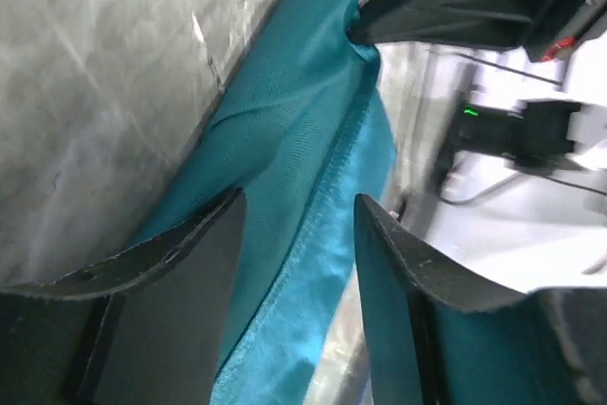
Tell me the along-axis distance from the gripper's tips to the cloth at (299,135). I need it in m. 0.033 m
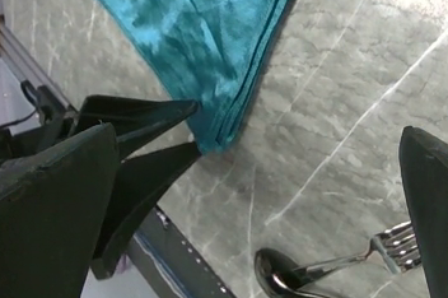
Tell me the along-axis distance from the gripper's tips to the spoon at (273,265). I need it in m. 0.048 m
